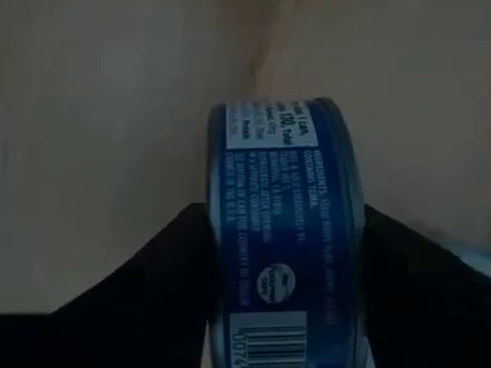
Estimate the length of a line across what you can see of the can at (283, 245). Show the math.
Physical size ≈ 2.9 cm
Endpoints: (219, 247), (361, 244)
Apparent size = sqrt((361 - 219)^2 + (247 - 244)^2) = 142 px
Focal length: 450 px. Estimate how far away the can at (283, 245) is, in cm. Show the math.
Distance from the camera = focal length * physical size / apparent size = 450 * 2.9 / 142 = 9.2 cm
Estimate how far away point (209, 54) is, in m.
0.18
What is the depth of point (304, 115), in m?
0.11
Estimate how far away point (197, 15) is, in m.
0.18
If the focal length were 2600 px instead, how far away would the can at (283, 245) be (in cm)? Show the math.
Distance from the camera = focal length * physical size / apparent size = 2600 * 2.9 / 142 = 53.1 cm
